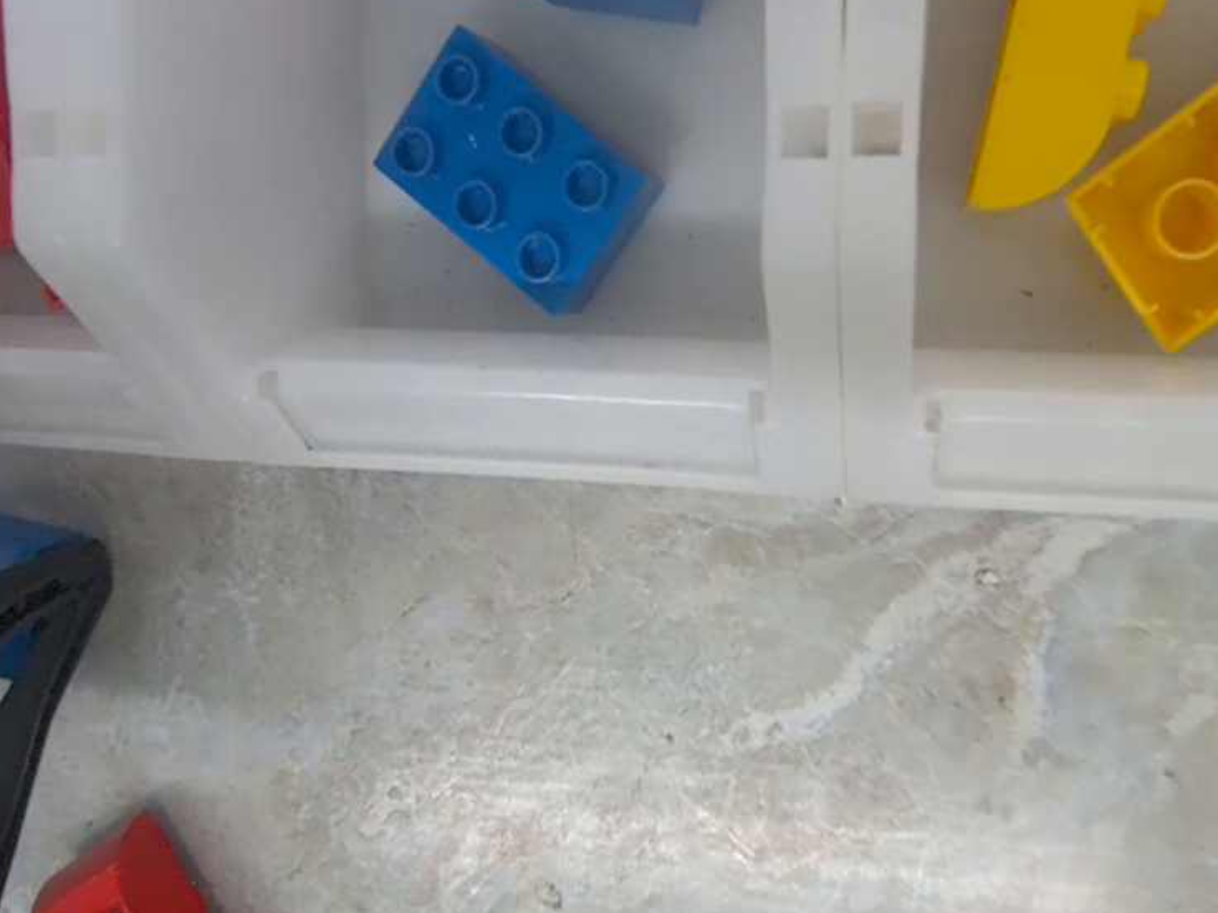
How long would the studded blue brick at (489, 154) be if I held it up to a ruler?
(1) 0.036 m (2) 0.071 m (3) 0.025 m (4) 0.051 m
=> (4)
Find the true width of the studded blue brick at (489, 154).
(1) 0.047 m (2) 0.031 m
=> (2)
